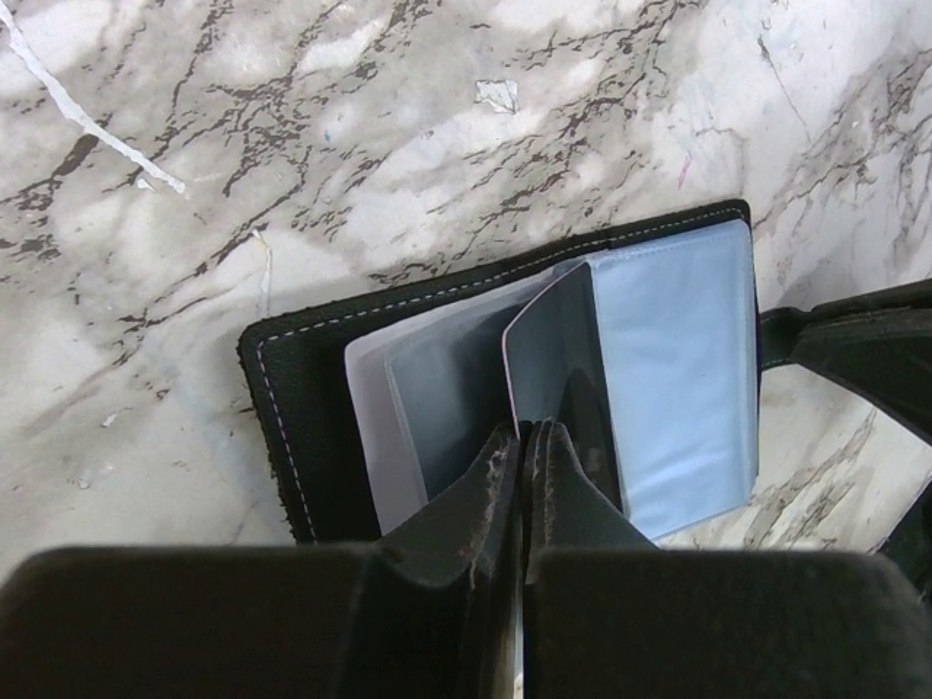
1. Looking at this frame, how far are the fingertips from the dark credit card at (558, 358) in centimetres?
2.6 centimeters.
